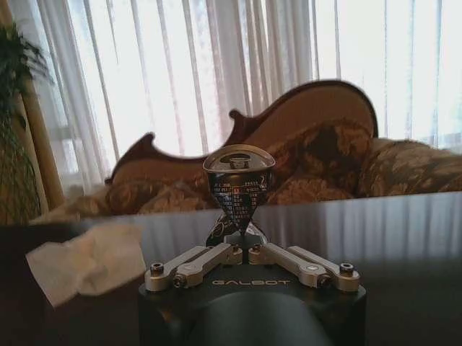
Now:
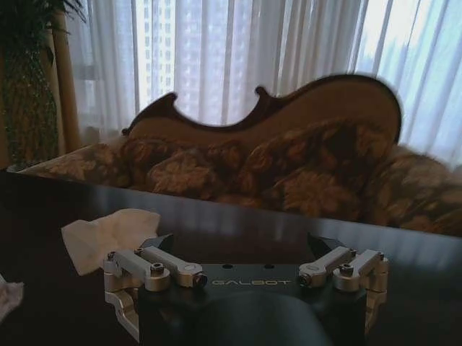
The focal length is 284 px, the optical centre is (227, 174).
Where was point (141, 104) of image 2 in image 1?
[121, 152]
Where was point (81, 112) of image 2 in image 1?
[62, 172]
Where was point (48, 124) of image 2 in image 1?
[28, 188]
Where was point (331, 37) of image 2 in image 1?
[290, 55]
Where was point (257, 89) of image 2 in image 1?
[231, 113]
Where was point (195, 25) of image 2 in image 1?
[161, 69]
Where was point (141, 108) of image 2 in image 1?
[120, 155]
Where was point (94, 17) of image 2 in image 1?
[63, 81]
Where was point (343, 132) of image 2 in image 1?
[323, 135]
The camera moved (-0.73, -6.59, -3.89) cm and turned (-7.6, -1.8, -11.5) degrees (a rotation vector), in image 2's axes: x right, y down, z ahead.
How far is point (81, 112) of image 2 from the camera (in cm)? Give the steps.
Same point in image 1: (62, 172)
Lens distortion: small
Corrected for the turn = (62, 172) rotated by (7.6, 1.8, 11.5) degrees = (78, 103)
Parallax in y = 103 − 112 = -9 px, too small to triangulate
Estimated depth ≈ 259.0 cm
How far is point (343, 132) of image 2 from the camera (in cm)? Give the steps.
Same point in image 1: (323, 135)
Lens distortion: small
Corrected for the turn = (323, 135) rotated by (7.6, 1.8, 11.5) degrees = (345, 117)
Parallax in y = 117 − 132 = -15 px
Pixels from centre = 117 − 174 = -57 px
Depth = (focal length × move down − pixels from centre × move ahead) ÷ parallax = (284 × (-6.59) − (-57) × (-3.89)) ÷ (-15) = (-1871.56 − 221.73) ÷ (-15) = -2093.29 ÷ (-15) = 139.6 cm
